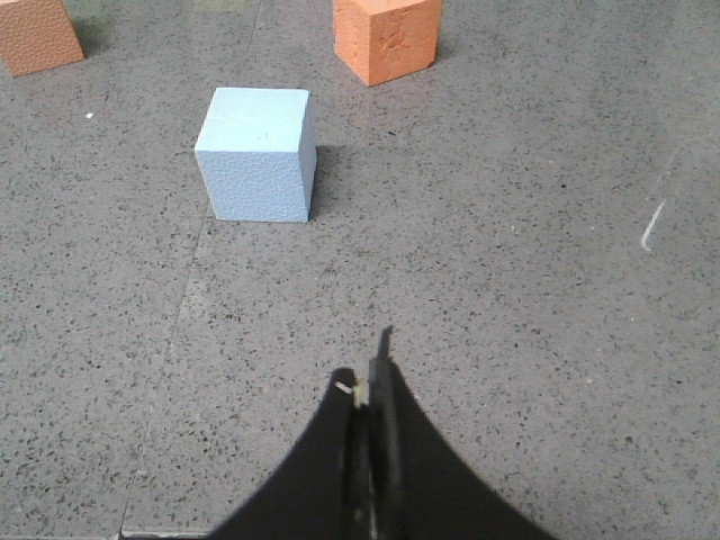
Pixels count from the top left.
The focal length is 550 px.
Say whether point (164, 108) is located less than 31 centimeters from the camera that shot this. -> no
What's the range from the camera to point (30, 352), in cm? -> 30.1 centimeters
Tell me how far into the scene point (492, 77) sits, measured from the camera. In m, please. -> 0.453 meters
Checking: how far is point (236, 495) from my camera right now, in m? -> 0.252 meters
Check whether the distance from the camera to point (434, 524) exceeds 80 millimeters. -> no
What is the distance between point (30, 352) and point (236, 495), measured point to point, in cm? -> 14.2 centimeters
